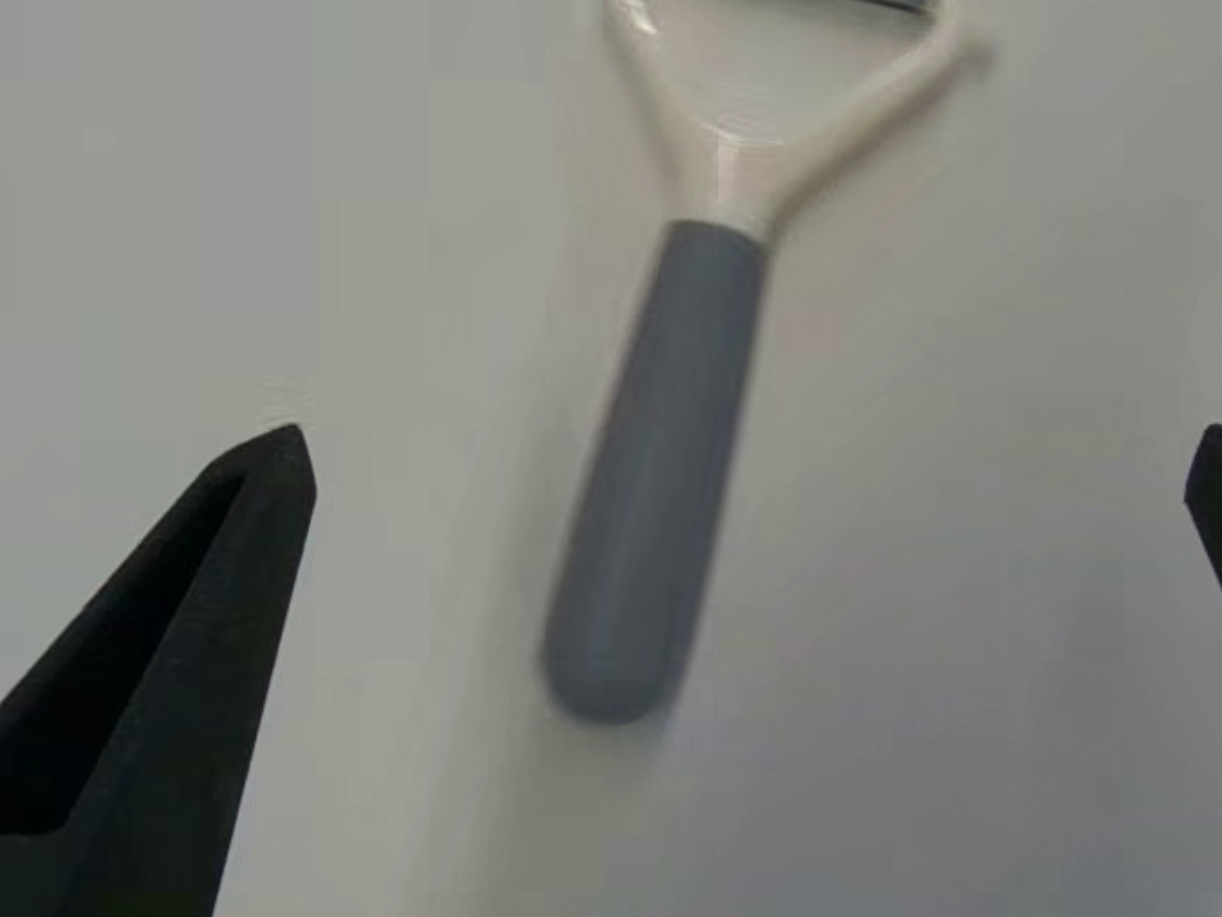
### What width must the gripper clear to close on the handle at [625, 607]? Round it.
approx. 2 cm

